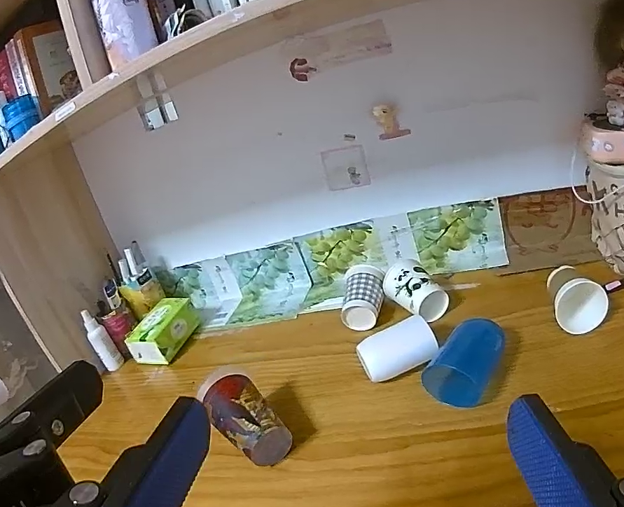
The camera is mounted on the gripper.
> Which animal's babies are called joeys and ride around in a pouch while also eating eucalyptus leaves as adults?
That's the koala.
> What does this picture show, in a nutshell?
A robot gripper is held over a wooden desk where a number of cups have been tipped onto their sides.
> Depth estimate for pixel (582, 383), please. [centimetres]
Pixel (582, 383) has a depth from the camera of 38.9 centimeters.
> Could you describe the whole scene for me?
Several cups lie on their sides on a wooden desk, with a green box, a white bottle and some pens near the left side. Pictures of green fruit run along the bottom of the white wall, and a wooden shelf holds books and other items above. Dark gripper fingers with blue pads reach in from the lower corners.
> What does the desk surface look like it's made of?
Wood, or a wood-look laminate
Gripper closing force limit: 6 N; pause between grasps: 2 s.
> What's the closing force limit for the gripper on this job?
The gripper's closing force is limited to 6 N.
